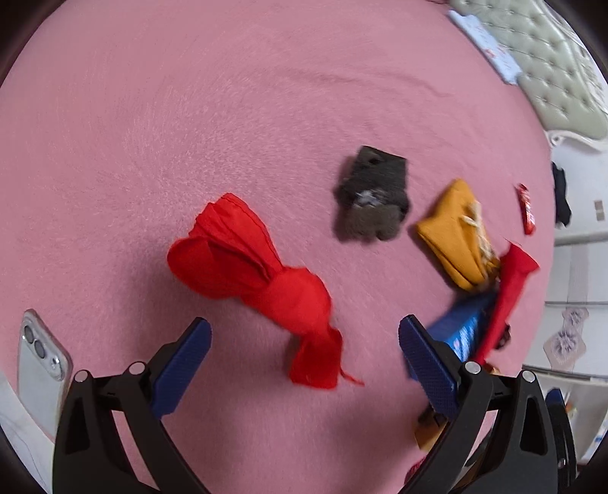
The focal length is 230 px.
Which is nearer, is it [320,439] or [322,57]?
[320,439]

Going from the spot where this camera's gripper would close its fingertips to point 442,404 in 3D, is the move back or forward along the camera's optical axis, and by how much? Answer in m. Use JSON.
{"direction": "back", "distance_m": 0.068}

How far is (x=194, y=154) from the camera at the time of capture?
0.161 metres

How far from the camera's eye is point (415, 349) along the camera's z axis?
0.297 ft

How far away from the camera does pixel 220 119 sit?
0.168 m

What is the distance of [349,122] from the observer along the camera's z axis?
0.208 meters

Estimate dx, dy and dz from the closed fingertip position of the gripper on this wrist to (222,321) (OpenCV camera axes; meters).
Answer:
(-0.061, 0.014, 0.032)

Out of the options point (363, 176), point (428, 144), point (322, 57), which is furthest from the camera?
point (428, 144)

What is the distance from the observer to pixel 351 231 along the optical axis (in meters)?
0.198

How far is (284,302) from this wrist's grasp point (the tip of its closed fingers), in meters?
0.019

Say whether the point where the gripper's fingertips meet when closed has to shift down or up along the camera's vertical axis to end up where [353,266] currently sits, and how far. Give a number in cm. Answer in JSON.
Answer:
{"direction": "up", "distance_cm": 2.5}

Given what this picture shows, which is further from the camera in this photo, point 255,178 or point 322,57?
point 322,57

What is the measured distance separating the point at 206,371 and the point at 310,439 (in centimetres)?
12.3

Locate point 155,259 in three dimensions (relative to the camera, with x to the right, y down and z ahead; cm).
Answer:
(-11.1, 0.3, 14.9)

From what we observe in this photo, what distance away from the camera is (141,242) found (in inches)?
5.73

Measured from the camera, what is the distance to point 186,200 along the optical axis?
0.520 feet

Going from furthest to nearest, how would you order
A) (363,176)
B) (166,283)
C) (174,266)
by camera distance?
(363,176), (166,283), (174,266)

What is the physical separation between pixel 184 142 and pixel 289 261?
0.436 ft

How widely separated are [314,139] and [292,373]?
0.197 m

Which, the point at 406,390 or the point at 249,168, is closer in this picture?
the point at 249,168

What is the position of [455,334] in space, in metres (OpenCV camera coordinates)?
(0.137, 0.072, 0.174)

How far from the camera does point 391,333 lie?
0.209 meters

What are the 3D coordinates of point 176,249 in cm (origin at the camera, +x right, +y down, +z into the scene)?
(-7.5, -0.4, 12.3)

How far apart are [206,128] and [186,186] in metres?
0.055

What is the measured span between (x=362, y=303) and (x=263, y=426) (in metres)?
0.143

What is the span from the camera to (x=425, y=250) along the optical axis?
0.228 m

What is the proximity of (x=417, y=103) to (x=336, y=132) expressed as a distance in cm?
16.4
